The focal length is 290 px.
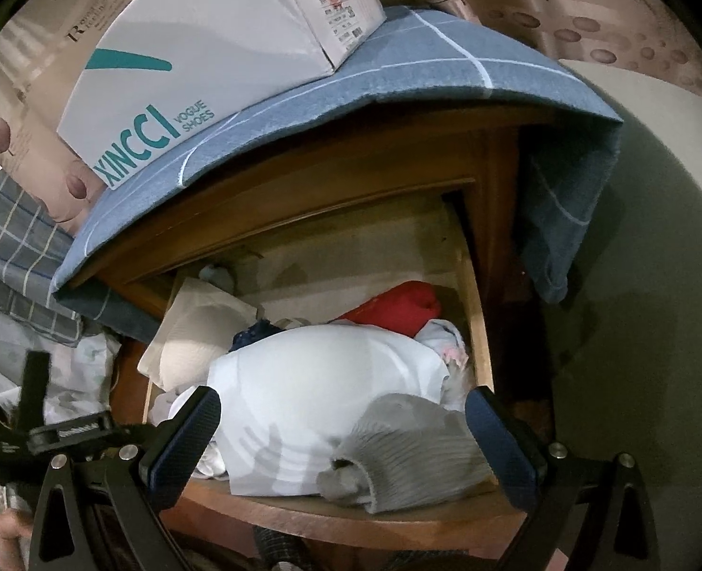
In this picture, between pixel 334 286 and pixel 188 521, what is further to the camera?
pixel 188 521

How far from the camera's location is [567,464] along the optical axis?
51 millimetres

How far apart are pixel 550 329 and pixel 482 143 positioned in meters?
0.31

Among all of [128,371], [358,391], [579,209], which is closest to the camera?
[579,209]

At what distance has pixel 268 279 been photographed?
1.265 feet

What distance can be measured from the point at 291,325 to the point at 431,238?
191 mm

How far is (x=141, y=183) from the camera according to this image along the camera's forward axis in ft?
0.49

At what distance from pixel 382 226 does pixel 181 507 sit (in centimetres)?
80.2

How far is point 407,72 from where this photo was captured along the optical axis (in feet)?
0.27

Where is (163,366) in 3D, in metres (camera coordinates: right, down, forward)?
(-0.216, 0.091, 0.276)

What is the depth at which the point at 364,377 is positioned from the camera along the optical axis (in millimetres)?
188

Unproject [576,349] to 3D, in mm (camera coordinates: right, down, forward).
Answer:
(253, 66, 248)

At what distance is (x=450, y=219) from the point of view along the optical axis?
0.823 feet

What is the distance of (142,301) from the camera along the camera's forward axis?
324 millimetres

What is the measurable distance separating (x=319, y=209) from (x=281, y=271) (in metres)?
0.20

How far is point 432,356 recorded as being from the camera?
8.25 inches

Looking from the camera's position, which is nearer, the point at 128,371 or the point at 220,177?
the point at 220,177

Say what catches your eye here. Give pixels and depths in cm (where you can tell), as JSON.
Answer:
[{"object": "blue checked cloth", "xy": [392, 81], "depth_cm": 8.2}, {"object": "wooden drawer", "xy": [345, 516]}, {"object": "white shoe box", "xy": [193, 71]}]
